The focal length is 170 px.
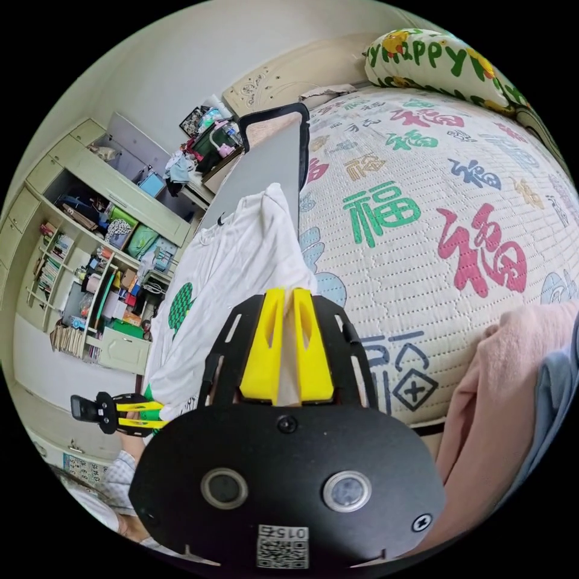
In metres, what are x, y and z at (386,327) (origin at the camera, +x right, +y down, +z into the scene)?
(0.095, 0.034, 0.150)

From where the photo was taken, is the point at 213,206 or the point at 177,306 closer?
the point at 177,306

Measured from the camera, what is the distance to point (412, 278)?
150mm

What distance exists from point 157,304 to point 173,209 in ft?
5.025

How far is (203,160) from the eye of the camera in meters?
1.339

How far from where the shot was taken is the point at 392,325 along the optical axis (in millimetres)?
147

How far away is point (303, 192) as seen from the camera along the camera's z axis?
1.063ft

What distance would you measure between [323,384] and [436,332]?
13.7 cm

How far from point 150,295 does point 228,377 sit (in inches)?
97.01

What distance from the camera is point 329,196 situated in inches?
10.76

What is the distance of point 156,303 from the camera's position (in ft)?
6.532

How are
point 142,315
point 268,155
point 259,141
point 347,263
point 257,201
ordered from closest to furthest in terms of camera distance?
point 347,263, point 257,201, point 268,155, point 259,141, point 142,315

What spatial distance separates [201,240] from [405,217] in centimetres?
54.9

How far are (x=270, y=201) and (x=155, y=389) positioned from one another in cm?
46.8

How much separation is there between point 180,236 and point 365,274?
2712 millimetres

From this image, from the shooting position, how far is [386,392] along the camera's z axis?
125 mm

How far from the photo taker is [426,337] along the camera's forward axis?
0.124 meters

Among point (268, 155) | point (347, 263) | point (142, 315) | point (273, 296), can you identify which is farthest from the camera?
point (142, 315)

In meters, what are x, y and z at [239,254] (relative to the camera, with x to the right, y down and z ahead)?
(-0.098, -0.074, 0.317)

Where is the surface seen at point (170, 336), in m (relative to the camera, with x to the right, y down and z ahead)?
(-0.315, 0.116, 0.373)

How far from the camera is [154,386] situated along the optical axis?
27.3 centimetres

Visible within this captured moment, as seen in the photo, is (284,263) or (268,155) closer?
(284,263)

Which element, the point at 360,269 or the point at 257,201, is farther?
the point at 257,201
